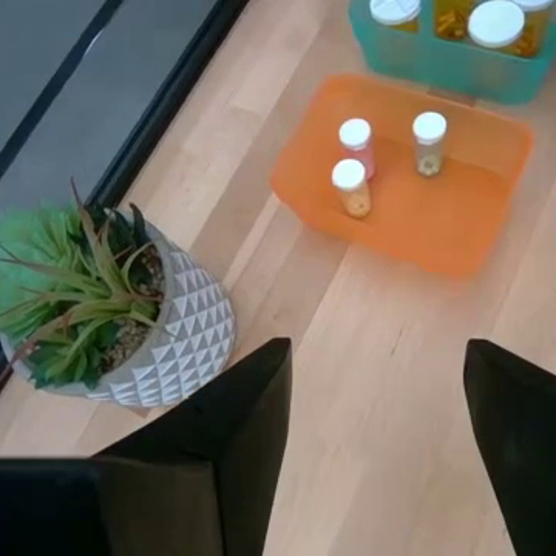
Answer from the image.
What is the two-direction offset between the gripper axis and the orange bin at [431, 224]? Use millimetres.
right by 77; down by 48
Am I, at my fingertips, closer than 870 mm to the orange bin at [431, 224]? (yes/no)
yes
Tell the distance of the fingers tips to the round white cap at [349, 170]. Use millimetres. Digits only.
314
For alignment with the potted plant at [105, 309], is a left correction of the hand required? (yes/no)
yes
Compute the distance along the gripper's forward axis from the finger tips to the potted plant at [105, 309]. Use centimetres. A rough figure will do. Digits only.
18
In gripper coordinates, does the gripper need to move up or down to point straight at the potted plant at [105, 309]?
down
